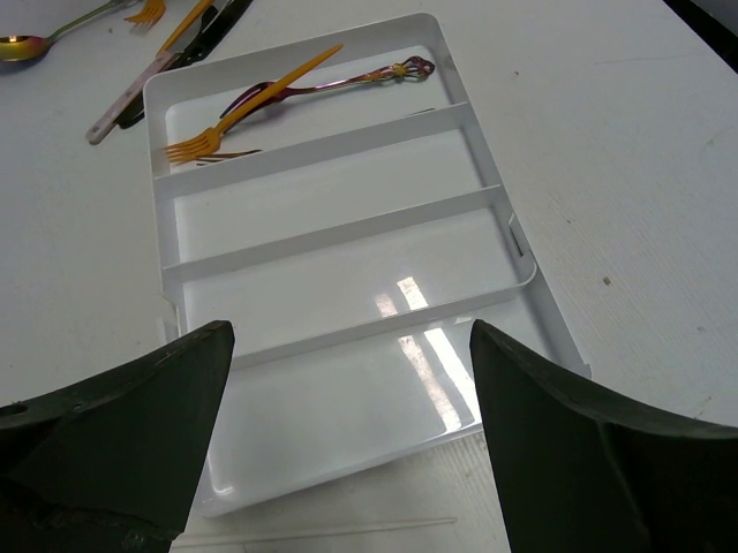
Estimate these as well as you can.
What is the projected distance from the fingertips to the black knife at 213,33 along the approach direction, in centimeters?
About 39.2 cm.
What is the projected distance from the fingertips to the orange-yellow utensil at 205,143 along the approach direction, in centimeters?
About 26.7 cm.
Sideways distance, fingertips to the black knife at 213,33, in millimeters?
Approximately 151 mm to the left.
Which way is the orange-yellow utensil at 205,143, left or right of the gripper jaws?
Left for the orange-yellow utensil at 205,143.
